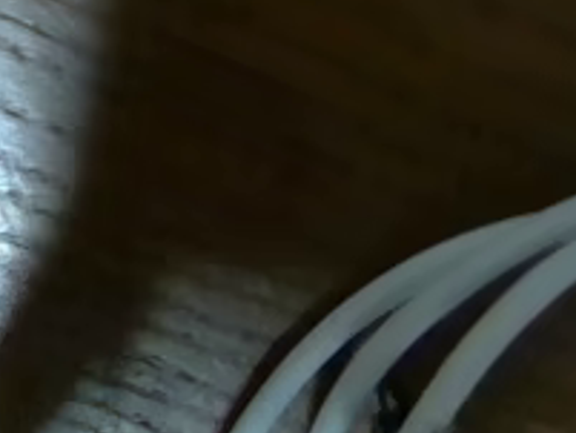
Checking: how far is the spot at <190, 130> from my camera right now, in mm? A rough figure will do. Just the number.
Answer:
86
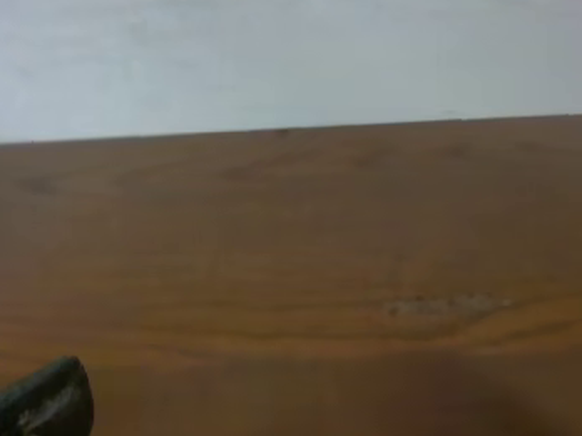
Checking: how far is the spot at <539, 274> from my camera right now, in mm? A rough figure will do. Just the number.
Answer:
363
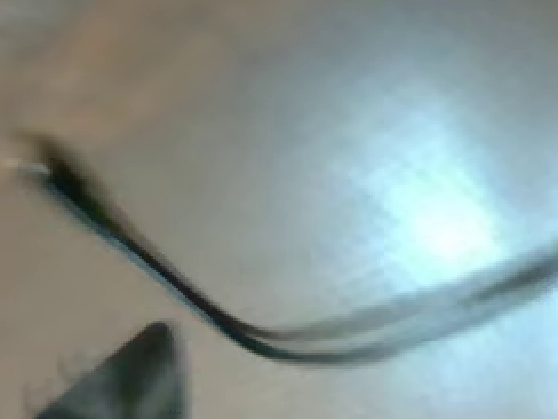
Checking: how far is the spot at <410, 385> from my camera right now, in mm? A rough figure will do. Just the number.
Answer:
266
